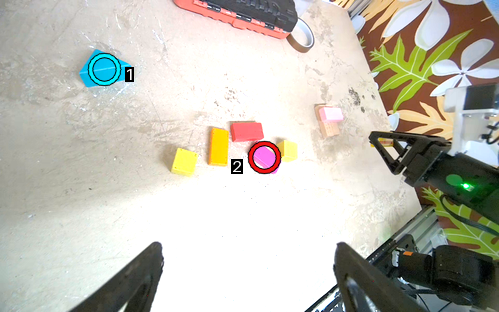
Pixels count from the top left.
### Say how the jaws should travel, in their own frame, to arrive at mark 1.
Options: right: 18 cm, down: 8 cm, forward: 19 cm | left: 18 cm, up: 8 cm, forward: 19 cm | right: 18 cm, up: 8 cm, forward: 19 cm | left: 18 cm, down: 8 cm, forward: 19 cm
left: 18 cm, up: 8 cm, forward: 19 cm

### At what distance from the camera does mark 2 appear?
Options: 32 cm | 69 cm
32 cm

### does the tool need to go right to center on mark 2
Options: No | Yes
Yes

